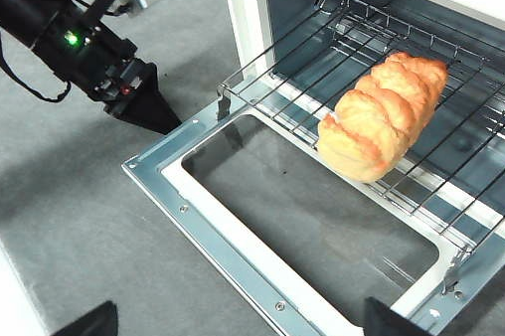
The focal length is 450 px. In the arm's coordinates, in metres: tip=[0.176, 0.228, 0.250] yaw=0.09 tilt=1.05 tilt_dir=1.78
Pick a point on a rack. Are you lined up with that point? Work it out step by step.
Rack: pixel (470, 159)
Where the gripper would land if it went straight down: below the picture
Offset right in the picture ~ 0.160 m
Offset up in the picture ~ 0.218 m
Picture right, in the arm's axes = (cos(yaw), sin(yaw)) = (cos(0.09), sin(0.09)) = (0.996, 0.090)
Picture up, in the arm's axes = (-sin(yaw), cos(yaw)) = (-0.090, 0.996)
Move = offset right * picture right + offset up * picture up = 0.160 * (0.996, 0.090) + 0.218 * (-0.090, 0.996) = (0.140, 0.232) m
Target = tip + move = (0.176, 0.228) + (0.140, 0.232) = (0.316, 0.460) m
Length of the move = sqrt(0.140**2 + 0.232**2) = 0.271 m
Lined up (within 0.02 m)? 0.271 >= 0.02, so no
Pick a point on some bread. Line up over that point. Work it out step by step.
Bread: pixel (381, 117)
Where the gripper would land if it went straight down: below the picture
Offset right in the picture ~ 0.074 m
Offset up in the picture ~ 0.177 m
Picture right, in the arm's axes = (cos(yaw), sin(yaw)) = (cos(0.09), sin(0.09)) = (0.996, 0.090)
Picture up, in the arm's axes = (-sin(yaw), cos(yaw)) = (-0.090, 0.996)
Move = offset right * picture right + offset up * picture up = 0.074 * (0.996, 0.090) + 0.177 * (-0.090, 0.996) = (0.058, 0.183) m
Target = tip + move = (0.176, 0.228) + (0.058, 0.183) = (0.234, 0.411) m
Length of the move = sqrt(0.058**2 + 0.183**2) = 0.192 m
Lined up before moving (within 0.02 m)? 0.192 >= 0.02, so no
